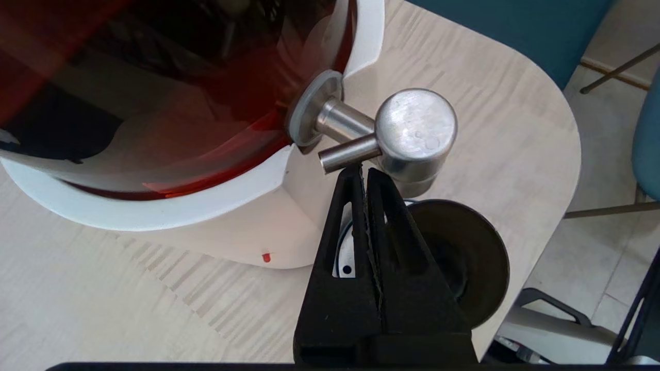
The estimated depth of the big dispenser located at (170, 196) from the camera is 0.13 m.
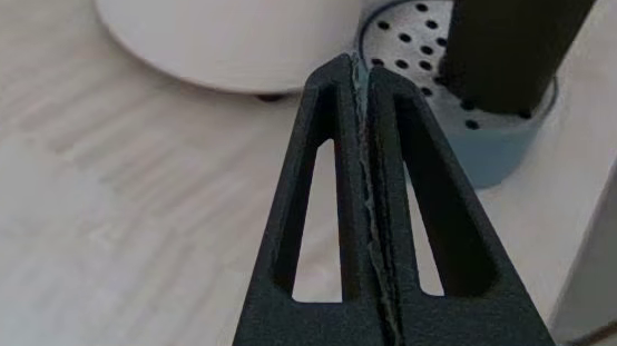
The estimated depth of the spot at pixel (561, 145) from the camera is 0.47 m.
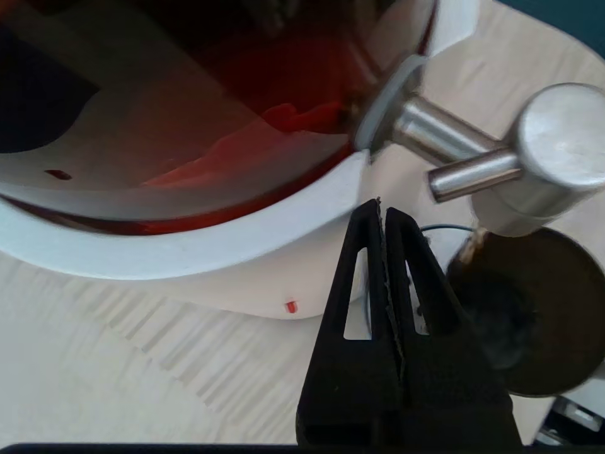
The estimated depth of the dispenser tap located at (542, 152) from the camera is 0.08 m.
